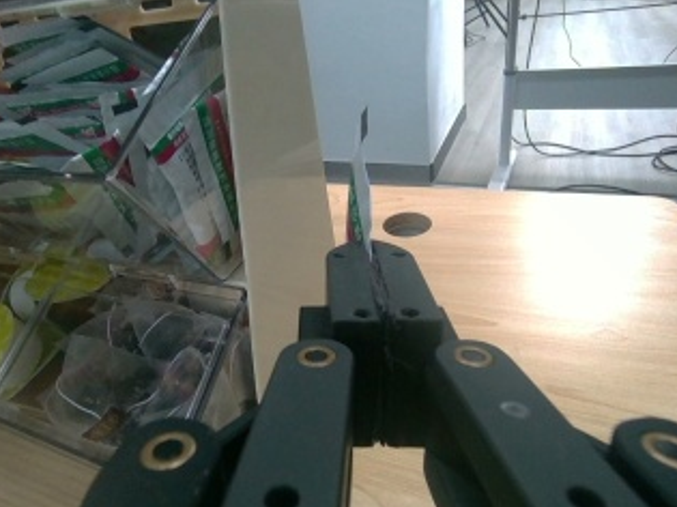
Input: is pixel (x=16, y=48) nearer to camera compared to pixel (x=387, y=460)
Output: Yes.
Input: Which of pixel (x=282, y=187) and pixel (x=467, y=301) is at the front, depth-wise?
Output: Pixel (x=282, y=187).
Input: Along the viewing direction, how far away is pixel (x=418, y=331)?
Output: 7.9 cm.
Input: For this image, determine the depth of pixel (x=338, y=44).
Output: 172.2 cm.
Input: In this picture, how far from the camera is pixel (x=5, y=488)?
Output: 28.7 cm.
